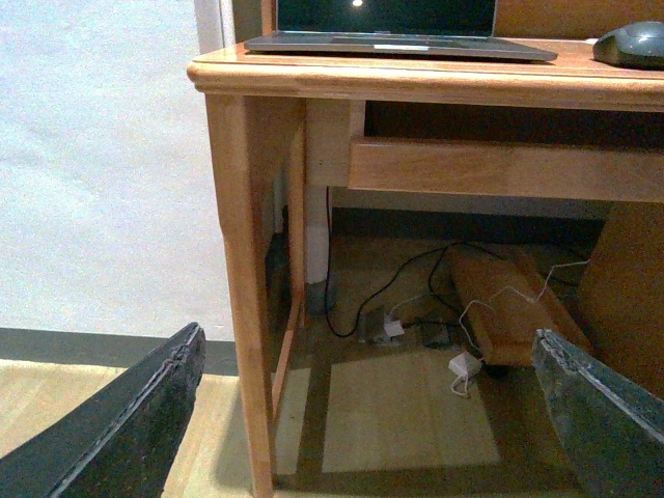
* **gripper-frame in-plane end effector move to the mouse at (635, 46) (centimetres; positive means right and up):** [+26.5, +4.7]
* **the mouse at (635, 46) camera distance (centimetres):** 37.0
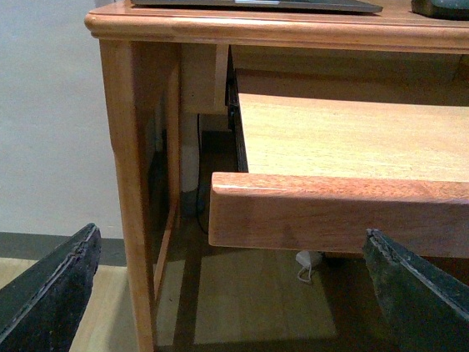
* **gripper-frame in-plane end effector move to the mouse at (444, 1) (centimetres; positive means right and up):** [+26.4, +4.7]
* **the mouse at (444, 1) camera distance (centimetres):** 37.1
